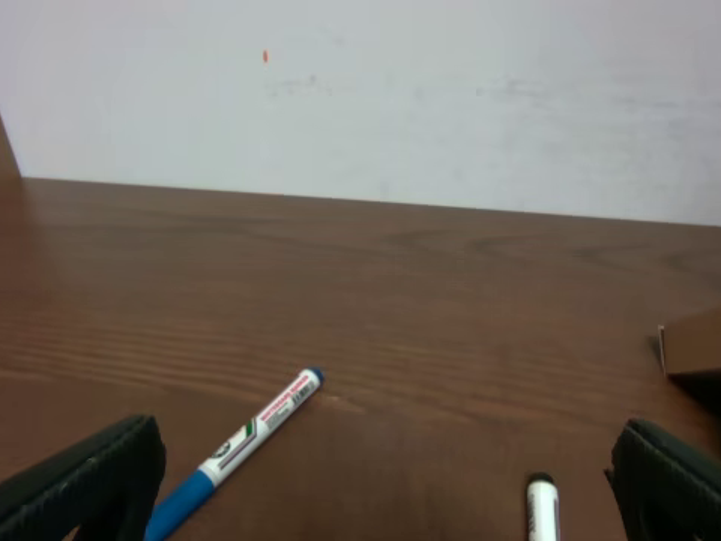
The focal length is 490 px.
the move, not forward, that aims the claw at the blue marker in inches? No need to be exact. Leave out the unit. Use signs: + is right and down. [-4, +6]
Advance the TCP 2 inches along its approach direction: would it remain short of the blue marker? yep
